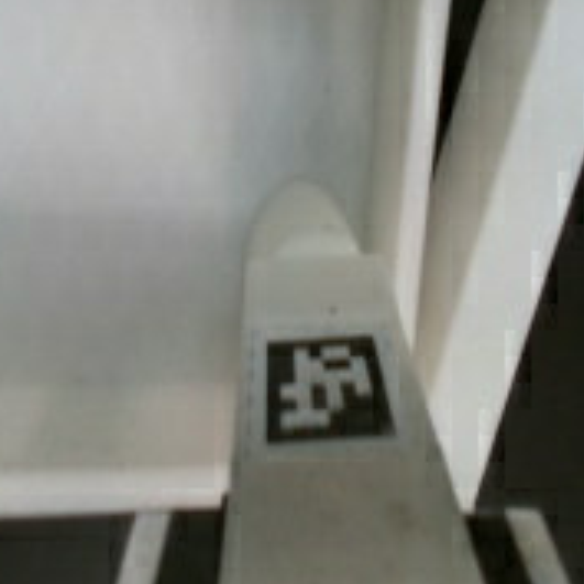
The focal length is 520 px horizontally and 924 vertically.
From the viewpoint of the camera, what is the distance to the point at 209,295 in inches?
5.93

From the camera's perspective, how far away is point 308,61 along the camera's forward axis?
0.463ft

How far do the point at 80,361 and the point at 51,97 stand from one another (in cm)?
4.2

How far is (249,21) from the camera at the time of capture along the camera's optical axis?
0.137m

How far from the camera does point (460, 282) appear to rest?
13.4cm

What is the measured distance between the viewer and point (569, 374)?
0.176 metres

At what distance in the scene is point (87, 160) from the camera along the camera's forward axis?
0.139m

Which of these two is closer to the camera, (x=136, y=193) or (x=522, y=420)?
(x=136, y=193)

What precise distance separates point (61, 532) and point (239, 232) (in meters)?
0.076

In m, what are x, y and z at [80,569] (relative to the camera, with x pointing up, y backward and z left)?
(-0.048, -0.164, 0.065)

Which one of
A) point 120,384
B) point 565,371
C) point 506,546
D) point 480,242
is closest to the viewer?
point 506,546

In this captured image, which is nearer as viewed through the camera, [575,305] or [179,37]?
[179,37]

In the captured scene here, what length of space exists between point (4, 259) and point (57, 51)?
3.5 centimetres

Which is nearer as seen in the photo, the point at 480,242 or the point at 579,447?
the point at 480,242

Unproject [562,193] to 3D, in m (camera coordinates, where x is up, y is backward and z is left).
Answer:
(0.014, -0.128, -0.067)

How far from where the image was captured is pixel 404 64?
127 mm

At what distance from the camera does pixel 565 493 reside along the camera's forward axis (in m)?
0.185

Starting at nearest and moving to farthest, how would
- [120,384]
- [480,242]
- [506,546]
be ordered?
[506,546] → [480,242] → [120,384]

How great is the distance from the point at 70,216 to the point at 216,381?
48 millimetres

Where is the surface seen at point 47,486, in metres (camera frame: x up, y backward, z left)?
(-0.026, -0.126, 0.058)

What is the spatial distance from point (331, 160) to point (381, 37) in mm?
23

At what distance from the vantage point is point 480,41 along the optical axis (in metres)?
0.144

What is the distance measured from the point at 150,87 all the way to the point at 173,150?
1.1 centimetres
